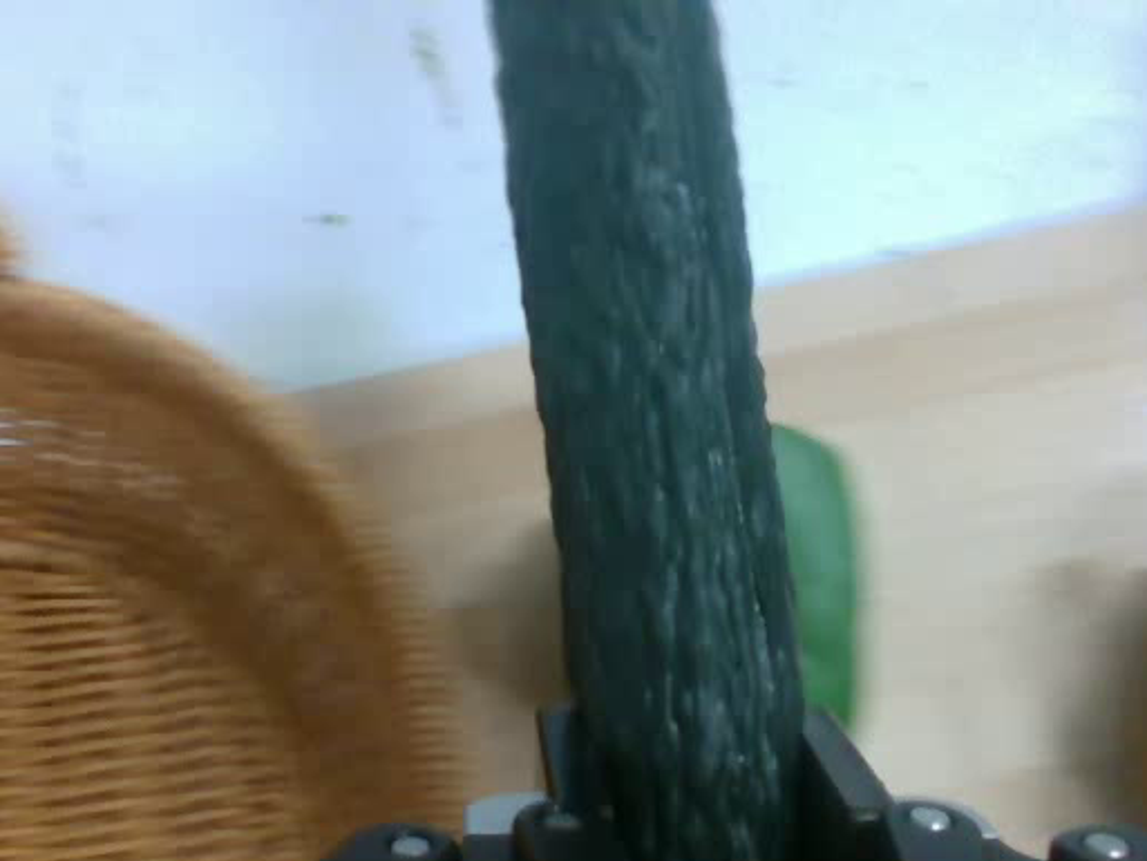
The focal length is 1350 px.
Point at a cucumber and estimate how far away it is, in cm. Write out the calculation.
Pixel: (653, 428)
Opposite edges: (553, 501), (775, 475)
Size in pixels = √((775 - 553)² + (501 - 475)²) = 224 px
Actual size ≈ 2.7 cm
Depth = focal length · actual size / size in pixels = 1350 · 2.7 / 224 = 16.3 cm
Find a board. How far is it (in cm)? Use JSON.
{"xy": [1000, 361], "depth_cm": 35.2}
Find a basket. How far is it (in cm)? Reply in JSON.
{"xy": [19, 674], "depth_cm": 34.2}
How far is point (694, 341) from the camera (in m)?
0.158
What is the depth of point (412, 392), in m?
0.363
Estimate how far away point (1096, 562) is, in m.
0.334
